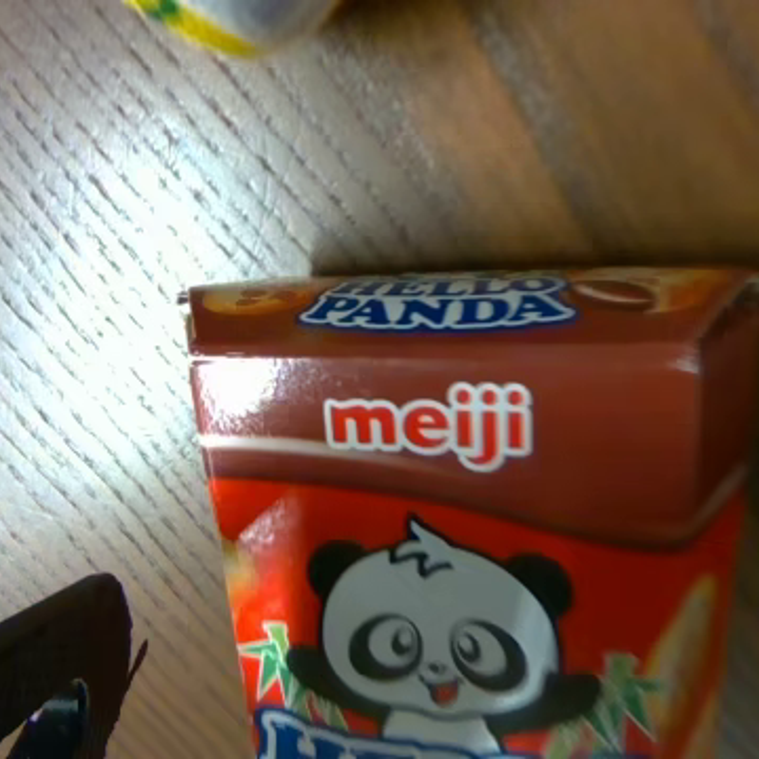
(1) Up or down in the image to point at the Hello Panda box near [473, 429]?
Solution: Nudge it up.
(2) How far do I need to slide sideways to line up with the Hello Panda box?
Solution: I'd say 0.3cm right.
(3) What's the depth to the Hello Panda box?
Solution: Depth: 7.5cm.
